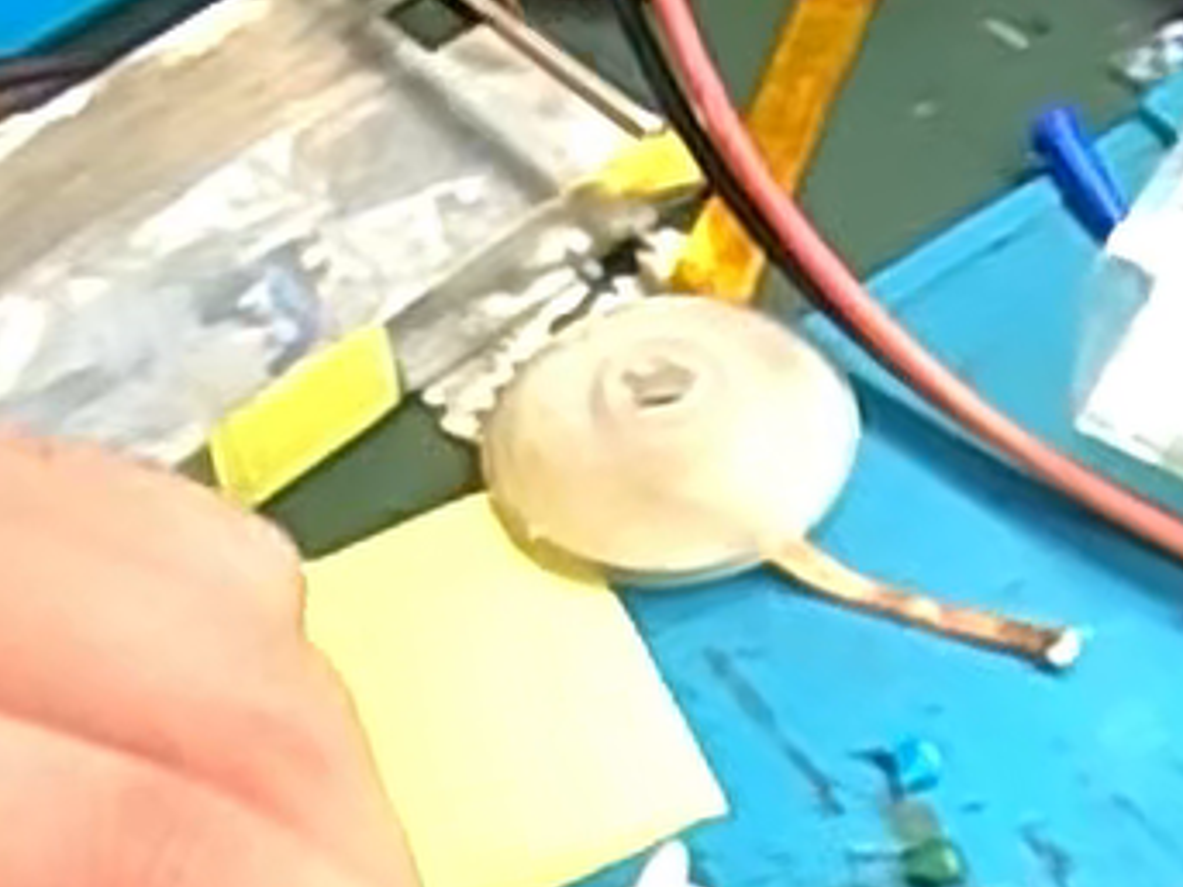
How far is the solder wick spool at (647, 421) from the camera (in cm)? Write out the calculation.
Opposite edges: (478, 441), (859, 441)
True span ≈ 4.6 cm
Span in the image = 859 − 478 = 381 px
Focal length ≈ 2490 px
Depth = focal length × true span / span in the image = 2490 × 4.6 / 381 = 30.1 cm
